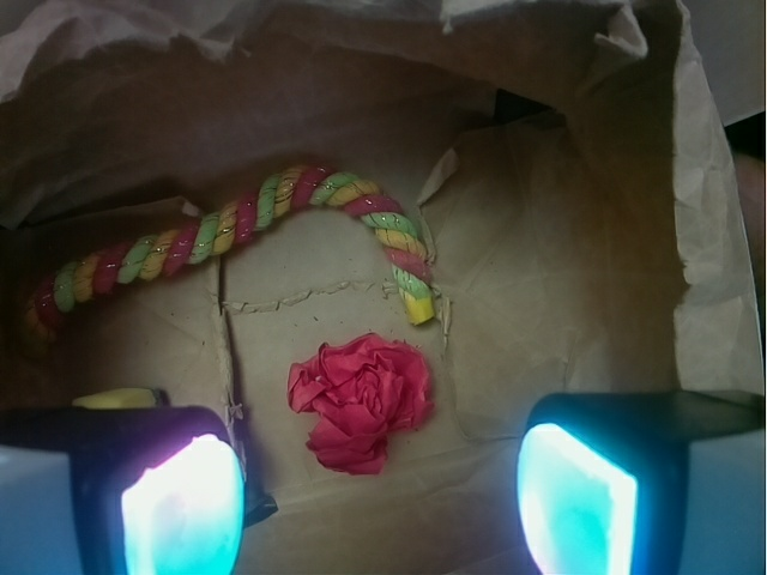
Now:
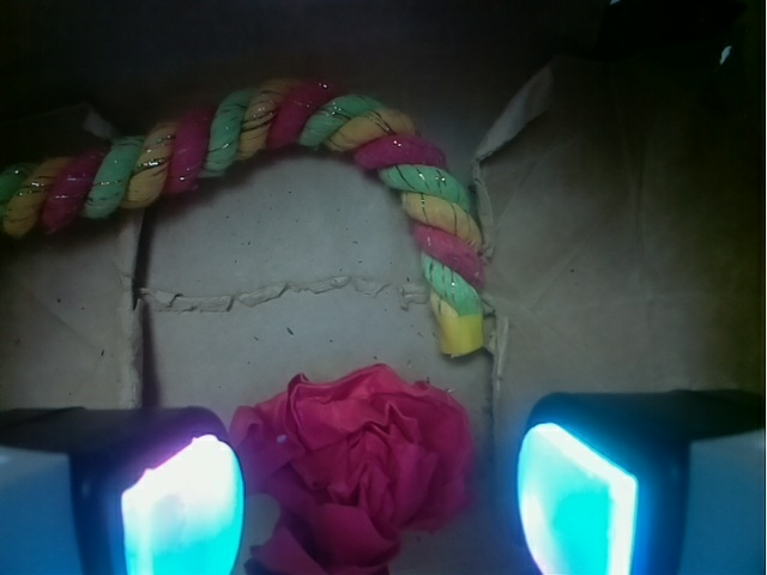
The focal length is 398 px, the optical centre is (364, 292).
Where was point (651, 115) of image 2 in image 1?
[533, 157]
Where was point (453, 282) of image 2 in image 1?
[410, 280]
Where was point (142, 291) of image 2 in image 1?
[223, 303]
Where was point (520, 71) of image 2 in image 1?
[445, 137]
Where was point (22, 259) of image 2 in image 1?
[144, 291]
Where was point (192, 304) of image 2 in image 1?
[254, 308]
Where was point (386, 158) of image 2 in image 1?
[362, 210]
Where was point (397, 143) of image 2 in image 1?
[368, 201]
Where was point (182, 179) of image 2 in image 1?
[243, 235]
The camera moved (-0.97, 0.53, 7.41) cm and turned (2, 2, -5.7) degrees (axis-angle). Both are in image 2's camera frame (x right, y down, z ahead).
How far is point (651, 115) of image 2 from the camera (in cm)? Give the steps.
Match in image 1: (533, 157)
Lens distortion: too large to triangulate
Estimated depth ≈ 11.4 cm
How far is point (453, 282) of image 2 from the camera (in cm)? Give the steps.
Match in image 1: (410, 280)
Lens distortion: small
Corrected for the turn = (410, 280) rotated by (-2, -2, 5.7) degrees = (396, 298)
Shift in x = 396 - 453 = -57 px
Pixels from centre = 396 - 364 = 32 px
Depth = (focal length * move right - pixels from centre * move ahead) / shift = (398 * (-0.97) - 32 * 7.41) / (-57) = (-386.06 - 237.12) / (-57) = -623.18 / (-57) = 10.9 cm
